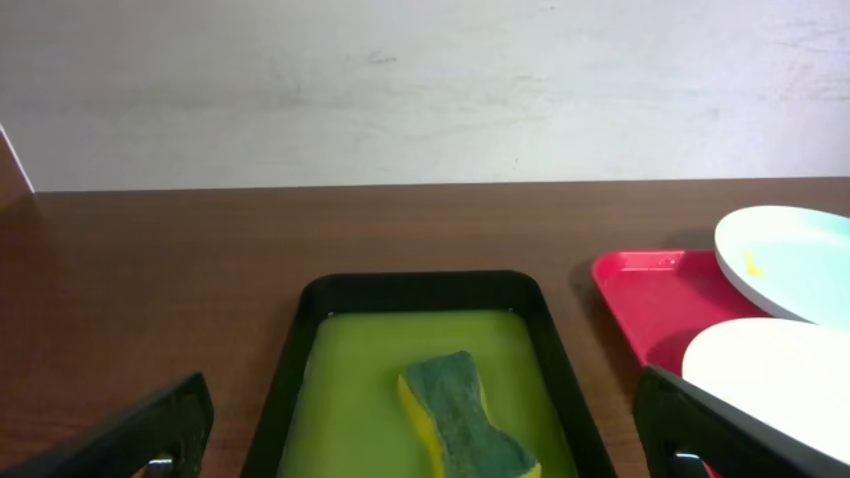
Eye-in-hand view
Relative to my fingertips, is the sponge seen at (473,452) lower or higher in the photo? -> Lower.
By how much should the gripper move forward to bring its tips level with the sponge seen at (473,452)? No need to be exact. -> 4 in.
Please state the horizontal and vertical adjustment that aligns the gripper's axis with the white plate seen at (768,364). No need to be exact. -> Right by 10 in, down by 6 in.
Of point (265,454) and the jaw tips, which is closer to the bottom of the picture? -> Point (265,454).
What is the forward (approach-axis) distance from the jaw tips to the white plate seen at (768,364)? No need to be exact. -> 7 in.
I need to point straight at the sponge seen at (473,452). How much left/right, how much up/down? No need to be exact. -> Right by 1 in, down by 5 in.
